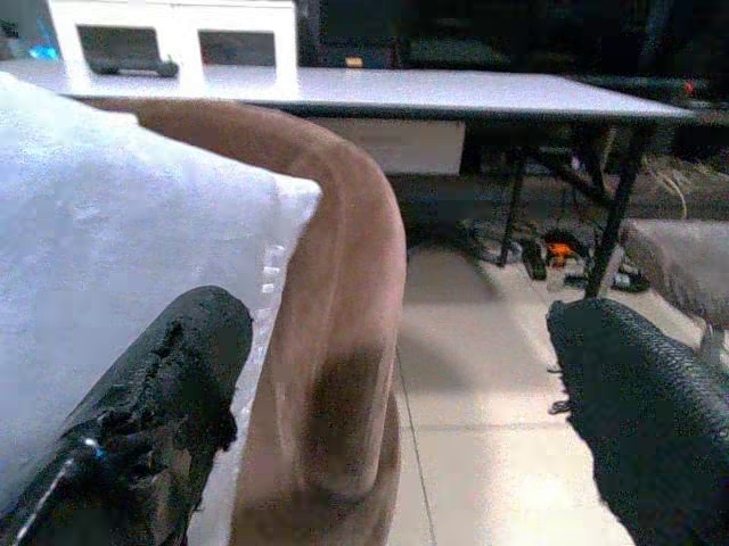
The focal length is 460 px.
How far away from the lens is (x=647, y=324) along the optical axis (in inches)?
3.39

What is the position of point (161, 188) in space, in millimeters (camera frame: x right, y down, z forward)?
(-125, -50, 288)

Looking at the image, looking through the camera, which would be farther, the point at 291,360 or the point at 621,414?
the point at 291,360

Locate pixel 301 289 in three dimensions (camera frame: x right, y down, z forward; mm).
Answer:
(-69, 24, 523)

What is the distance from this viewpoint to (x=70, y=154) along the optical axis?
0.265 m

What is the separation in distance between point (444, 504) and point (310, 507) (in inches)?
20.33

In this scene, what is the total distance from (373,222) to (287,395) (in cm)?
22.0

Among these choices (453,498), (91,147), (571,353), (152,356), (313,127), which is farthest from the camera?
(453,498)

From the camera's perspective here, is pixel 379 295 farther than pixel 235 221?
Yes

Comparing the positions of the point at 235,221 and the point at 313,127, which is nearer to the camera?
the point at 235,221

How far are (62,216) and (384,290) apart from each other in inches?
12.09

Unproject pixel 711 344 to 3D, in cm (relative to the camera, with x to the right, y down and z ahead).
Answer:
(66.9, 14.6, 88.6)

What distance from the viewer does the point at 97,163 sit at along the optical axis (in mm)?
271

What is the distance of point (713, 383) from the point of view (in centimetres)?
6.7

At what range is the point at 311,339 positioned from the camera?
0.489 meters

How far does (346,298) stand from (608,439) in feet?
1.356

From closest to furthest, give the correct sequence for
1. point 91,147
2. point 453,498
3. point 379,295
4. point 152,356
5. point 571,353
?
1. point 152,356
2. point 571,353
3. point 91,147
4. point 379,295
5. point 453,498

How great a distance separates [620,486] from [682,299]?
3.461ft

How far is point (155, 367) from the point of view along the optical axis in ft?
0.230

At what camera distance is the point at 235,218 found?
1.039ft

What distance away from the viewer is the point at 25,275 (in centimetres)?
25.1

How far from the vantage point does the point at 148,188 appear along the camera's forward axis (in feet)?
0.933

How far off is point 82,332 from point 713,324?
102.9 centimetres
